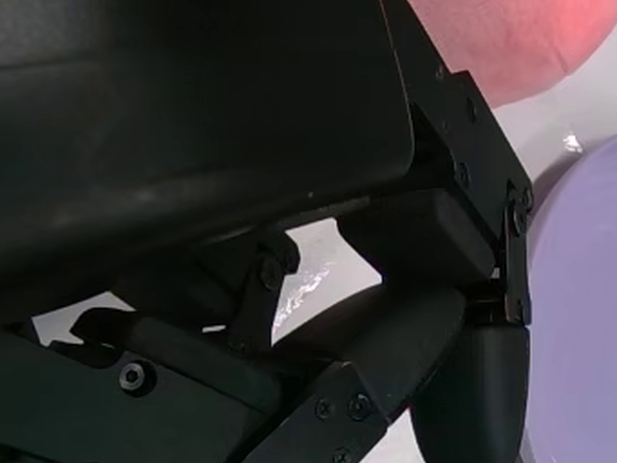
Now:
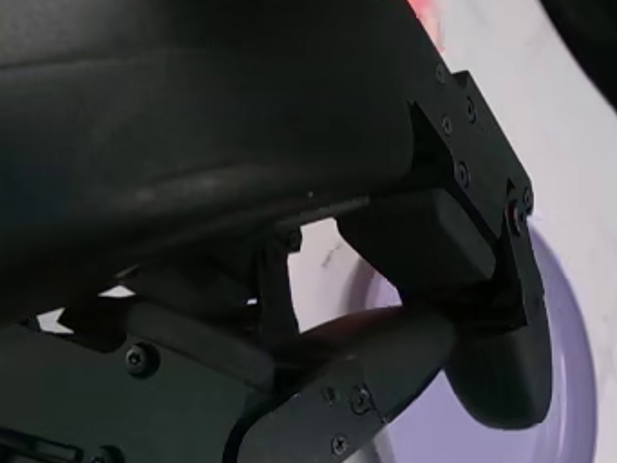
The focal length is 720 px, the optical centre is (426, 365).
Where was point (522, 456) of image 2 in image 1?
out of view
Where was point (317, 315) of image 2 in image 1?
hidden
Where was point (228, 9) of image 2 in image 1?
on the gripper
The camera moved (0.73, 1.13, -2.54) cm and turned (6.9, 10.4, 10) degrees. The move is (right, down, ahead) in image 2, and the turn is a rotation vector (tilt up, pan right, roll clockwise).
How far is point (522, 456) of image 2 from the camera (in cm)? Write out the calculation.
In image 1: out of view, so can't triangulate
Depth by eye ≈ 42.8 cm
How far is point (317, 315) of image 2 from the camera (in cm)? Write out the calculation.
In image 1: hidden, so can't triangulate
Depth by eye ≈ 32.2 cm
